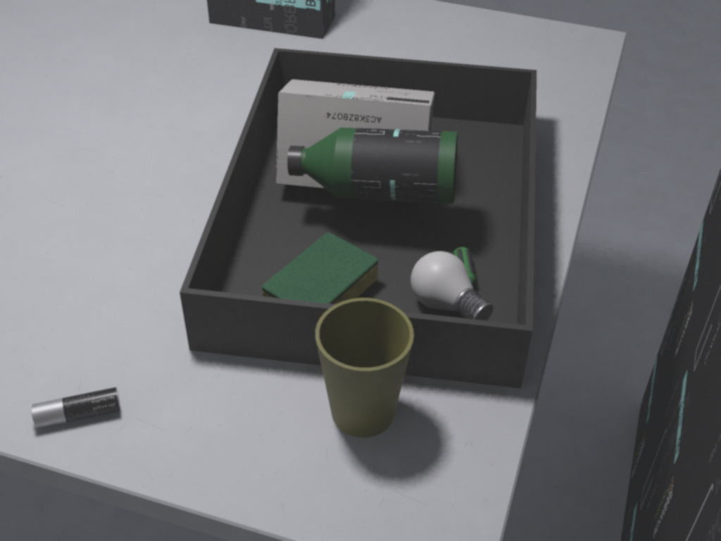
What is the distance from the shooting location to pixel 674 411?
1279 mm

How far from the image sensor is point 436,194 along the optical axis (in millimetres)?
922

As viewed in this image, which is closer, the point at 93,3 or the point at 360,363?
the point at 360,363

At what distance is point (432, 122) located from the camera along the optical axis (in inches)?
44.54

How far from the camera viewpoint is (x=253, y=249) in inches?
38.23

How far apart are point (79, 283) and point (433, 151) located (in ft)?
1.20

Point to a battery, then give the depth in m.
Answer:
[75, 407], 0.807 m

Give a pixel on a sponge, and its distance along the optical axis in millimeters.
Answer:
[324, 273], 901 millimeters

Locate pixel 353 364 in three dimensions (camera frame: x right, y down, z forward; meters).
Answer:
(-0.006, 0.080, 0.826)

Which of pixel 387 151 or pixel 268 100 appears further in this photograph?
pixel 268 100

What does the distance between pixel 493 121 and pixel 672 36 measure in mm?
1804

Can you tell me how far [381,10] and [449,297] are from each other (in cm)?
59.1

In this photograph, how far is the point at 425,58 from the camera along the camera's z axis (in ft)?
4.06

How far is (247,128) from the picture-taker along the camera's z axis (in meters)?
1.00

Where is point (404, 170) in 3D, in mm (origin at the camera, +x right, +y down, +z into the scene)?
(42, -95, 913)

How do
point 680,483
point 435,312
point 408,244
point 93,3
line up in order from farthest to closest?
1. point 93,3
2. point 680,483
3. point 408,244
4. point 435,312

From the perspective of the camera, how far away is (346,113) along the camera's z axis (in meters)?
0.97

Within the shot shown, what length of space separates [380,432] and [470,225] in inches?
11.07

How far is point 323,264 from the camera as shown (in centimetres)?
91.0
